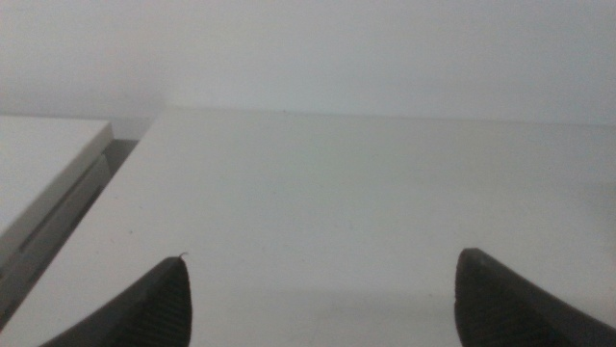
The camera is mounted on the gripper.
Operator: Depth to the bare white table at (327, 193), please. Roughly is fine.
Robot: ~47 centimeters.
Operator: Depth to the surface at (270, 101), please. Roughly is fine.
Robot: ~64 centimeters.
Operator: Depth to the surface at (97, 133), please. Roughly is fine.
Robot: ~57 centimeters.
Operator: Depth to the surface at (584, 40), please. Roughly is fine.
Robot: ~58 centimeters.
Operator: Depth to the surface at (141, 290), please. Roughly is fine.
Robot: ~10 centimeters.
